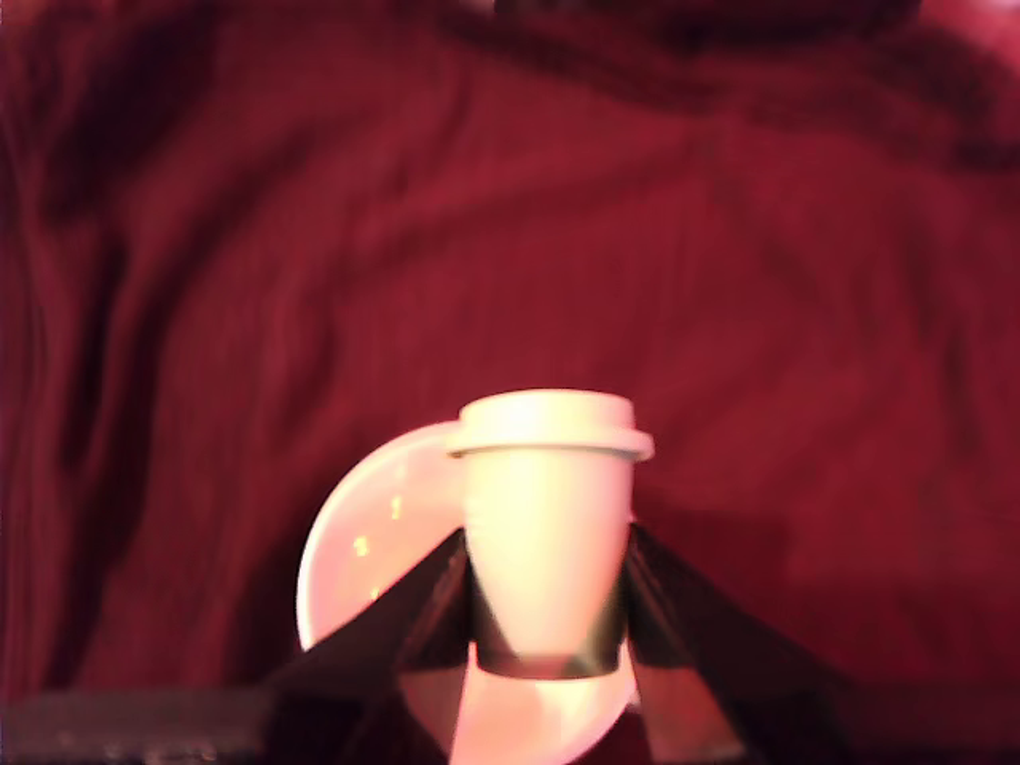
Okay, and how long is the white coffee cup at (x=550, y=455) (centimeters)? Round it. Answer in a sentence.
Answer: A ruler laid along the white coffee cup at (x=550, y=455) would read about 4 centimetres.
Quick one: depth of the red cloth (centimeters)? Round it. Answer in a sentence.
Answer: As far as I can tell, the red cloth is 30 centimetres from the camera.
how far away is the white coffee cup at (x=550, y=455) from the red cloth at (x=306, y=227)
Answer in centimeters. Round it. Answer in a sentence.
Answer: The real-world distance between the red cloth at (x=306, y=227) and the white coffee cup at (x=550, y=455) is approximately 23 centimetres.
